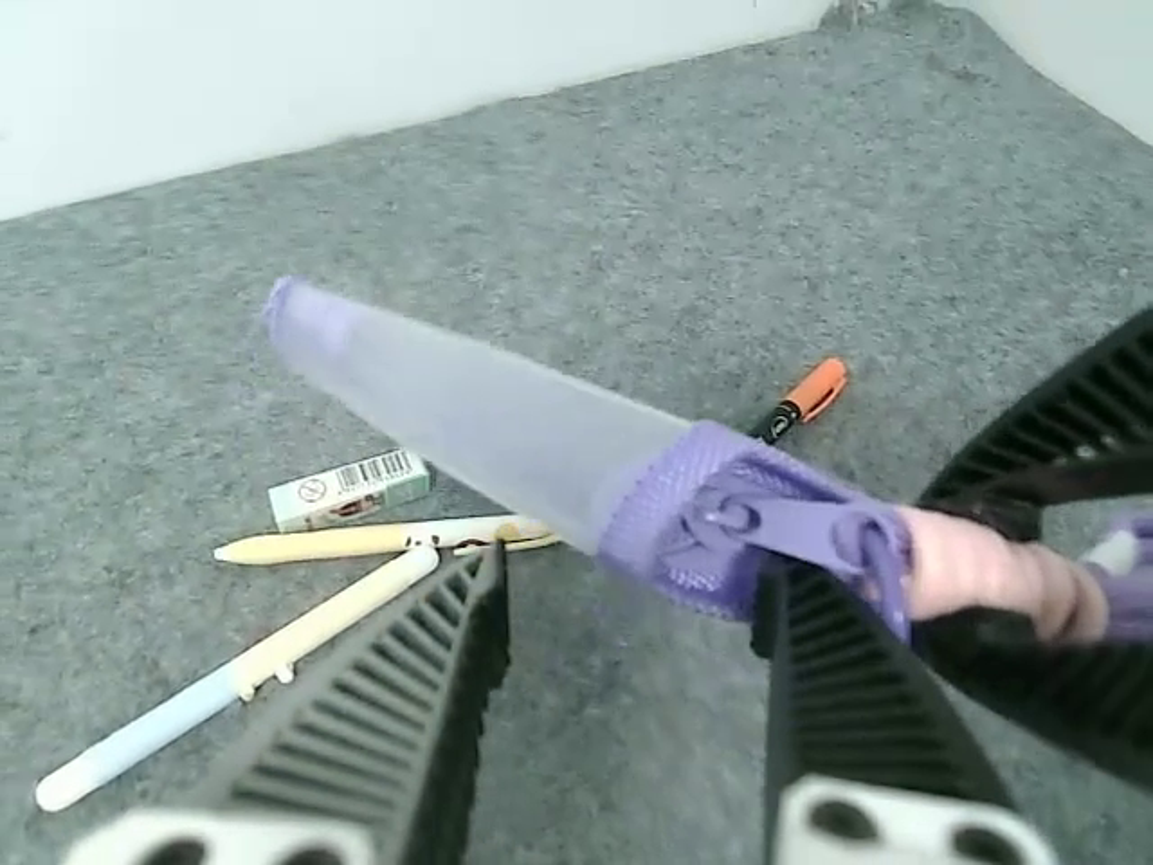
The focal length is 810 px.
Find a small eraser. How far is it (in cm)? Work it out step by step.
Position in the image: (352, 489)
Opposite edges: (345, 466), (360, 516)
Size in the image = sqrt((360 - 345)**2 + (516 - 466)**2) = 52 px
Actual size ~ 2.0 cm
Depth = focal length * actual size / size in the image = 810 * 2.0 / 52 = 31.2 cm
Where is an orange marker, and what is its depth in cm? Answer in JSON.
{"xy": [802, 399], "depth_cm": 37.4}
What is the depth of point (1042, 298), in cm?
45.2
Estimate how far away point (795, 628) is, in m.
0.107
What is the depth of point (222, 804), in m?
0.076
